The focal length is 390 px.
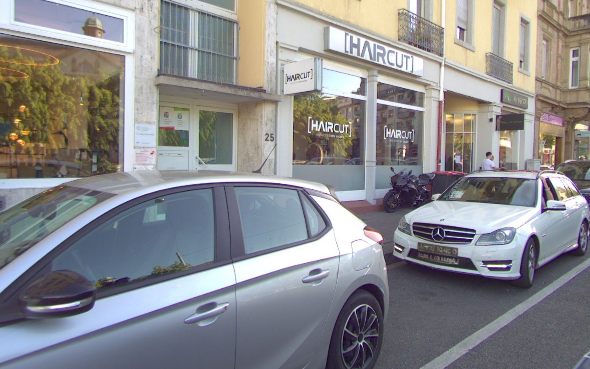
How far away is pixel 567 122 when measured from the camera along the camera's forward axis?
2147cm

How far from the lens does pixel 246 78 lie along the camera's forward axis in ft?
26.1

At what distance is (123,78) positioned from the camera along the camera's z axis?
19.5 feet

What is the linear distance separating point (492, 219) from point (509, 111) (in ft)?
45.6

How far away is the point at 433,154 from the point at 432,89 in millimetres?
1905

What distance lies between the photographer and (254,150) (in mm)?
8097

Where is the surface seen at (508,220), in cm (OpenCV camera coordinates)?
(266, 43, 498)

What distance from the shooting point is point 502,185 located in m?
7.70

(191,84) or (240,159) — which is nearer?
(191,84)

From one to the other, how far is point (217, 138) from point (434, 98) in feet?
23.1

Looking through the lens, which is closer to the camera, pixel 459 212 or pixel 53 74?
pixel 459 212

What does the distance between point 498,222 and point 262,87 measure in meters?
4.53

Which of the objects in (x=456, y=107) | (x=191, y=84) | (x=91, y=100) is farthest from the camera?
(x=456, y=107)

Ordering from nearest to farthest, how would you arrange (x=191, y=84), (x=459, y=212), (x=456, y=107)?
1. (x=459, y=212)
2. (x=191, y=84)
3. (x=456, y=107)

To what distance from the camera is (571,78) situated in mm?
21263

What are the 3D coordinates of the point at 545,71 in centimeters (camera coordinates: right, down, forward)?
(1252, -543, 1955)

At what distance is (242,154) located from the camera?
8173 mm

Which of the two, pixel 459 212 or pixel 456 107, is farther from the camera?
pixel 456 107

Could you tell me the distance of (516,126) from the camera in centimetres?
1501

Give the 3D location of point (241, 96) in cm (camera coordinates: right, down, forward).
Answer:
(-106, -165, 753)

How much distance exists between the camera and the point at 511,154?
1823 centimetres

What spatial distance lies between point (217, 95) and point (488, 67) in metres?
11.5

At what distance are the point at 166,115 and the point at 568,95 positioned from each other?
74.3 feet
